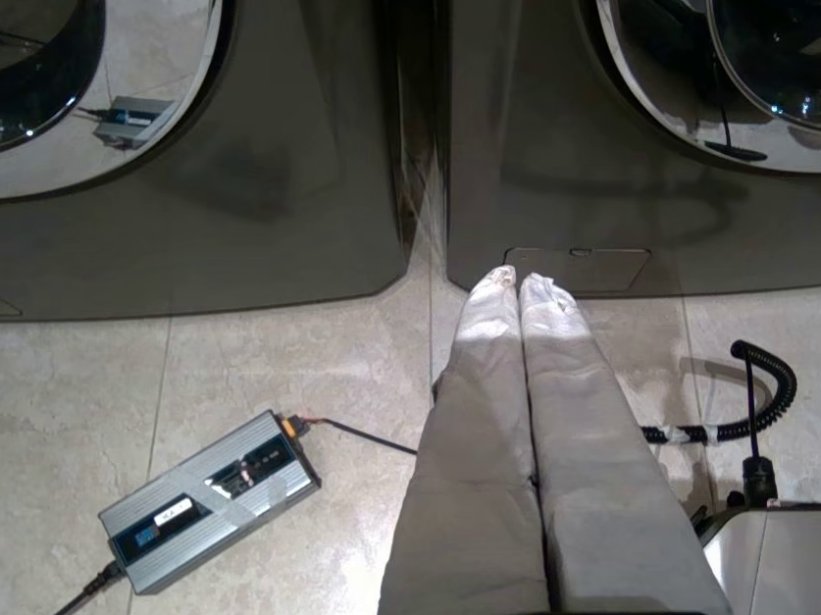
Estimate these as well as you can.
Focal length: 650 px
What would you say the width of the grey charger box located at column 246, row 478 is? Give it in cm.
10.4 centimetres.

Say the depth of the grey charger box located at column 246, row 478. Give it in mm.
698 millimetres.

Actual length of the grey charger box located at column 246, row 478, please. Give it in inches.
8.6 inches.

